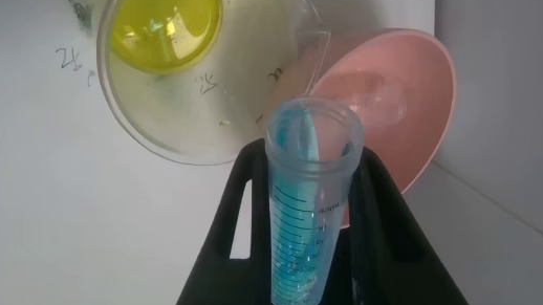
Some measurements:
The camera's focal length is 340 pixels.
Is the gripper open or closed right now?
Apparently closed around something.
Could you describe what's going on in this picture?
A black gripper has a clear tube with measurement markings and something blue inside it between its fingers. Beyond it, on a white surface with handwritten marks, are a pink cup-like container and a round, clear container with a yellow cup-like object in it.
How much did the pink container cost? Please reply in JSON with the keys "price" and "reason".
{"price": null, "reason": "The photo doesn't show what the pink container cost, so I can't tell."}
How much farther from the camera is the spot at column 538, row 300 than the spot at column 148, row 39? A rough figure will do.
0.17 metres
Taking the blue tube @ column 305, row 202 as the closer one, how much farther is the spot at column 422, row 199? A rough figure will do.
0.38 metres
